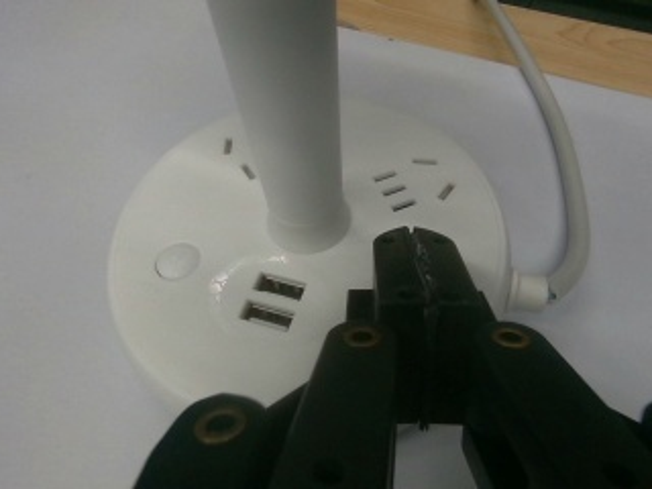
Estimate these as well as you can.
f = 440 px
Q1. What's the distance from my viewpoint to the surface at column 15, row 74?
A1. 23.4 centimeters

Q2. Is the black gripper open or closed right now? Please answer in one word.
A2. Closed

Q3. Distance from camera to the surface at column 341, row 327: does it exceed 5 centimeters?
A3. Yes

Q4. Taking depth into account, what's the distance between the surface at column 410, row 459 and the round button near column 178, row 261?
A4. 8.2 centimeters

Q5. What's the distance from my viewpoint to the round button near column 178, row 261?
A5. 12.7 centimeters

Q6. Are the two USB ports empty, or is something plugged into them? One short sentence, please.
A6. Both USB ports are empty.

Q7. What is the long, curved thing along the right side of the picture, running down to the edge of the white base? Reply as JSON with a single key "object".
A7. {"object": "power cord"}

